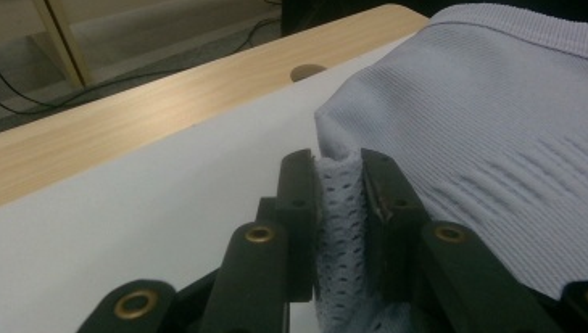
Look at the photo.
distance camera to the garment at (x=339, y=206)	3.7 inches
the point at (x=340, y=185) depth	3.7 inches
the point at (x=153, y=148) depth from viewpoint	10.5 inches
